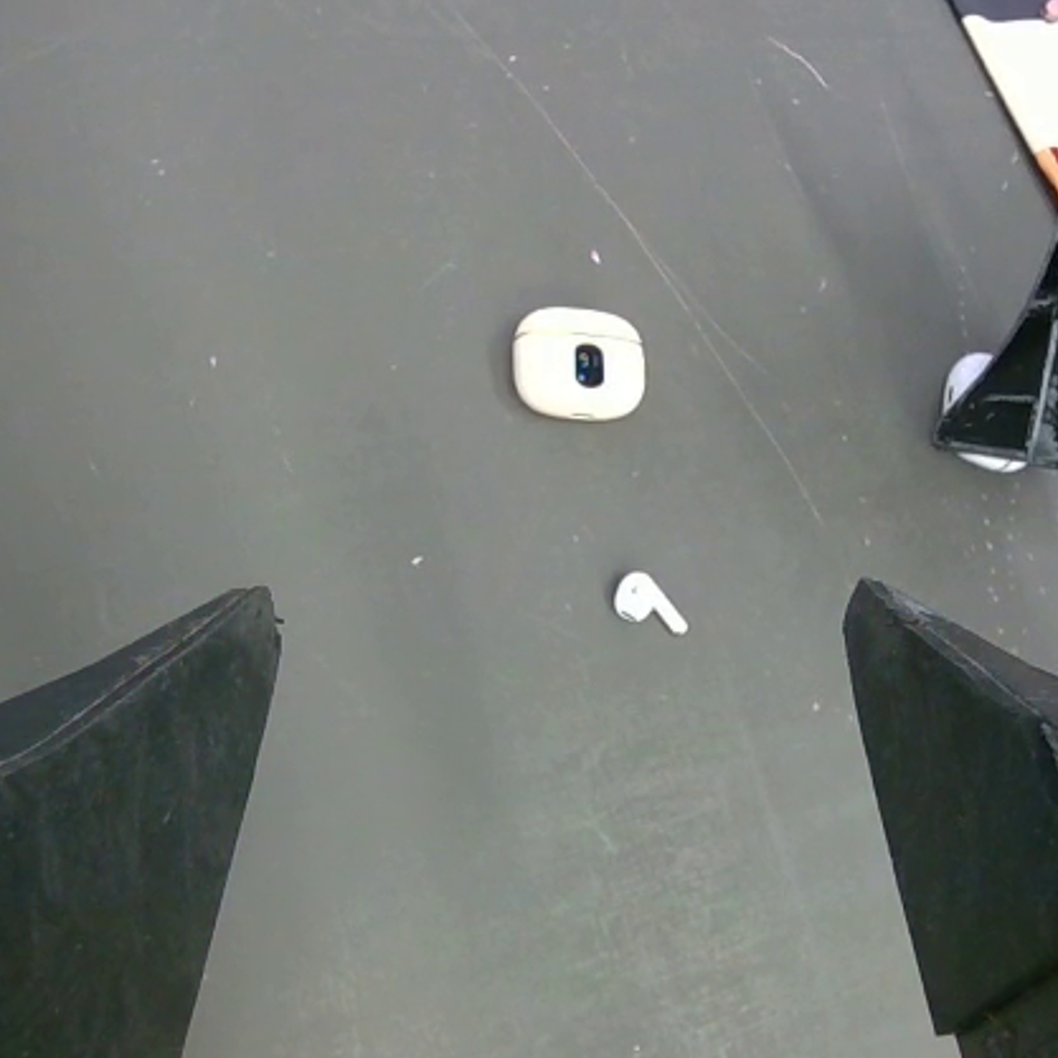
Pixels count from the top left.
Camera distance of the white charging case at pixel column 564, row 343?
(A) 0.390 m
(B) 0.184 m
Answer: (A)
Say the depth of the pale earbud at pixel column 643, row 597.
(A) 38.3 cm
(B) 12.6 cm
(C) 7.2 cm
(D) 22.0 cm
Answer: (A)
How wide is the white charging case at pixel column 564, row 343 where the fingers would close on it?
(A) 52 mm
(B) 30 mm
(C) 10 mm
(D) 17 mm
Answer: (A)
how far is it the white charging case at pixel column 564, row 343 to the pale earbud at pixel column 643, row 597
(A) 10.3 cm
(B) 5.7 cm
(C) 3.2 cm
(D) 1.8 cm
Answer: (A)
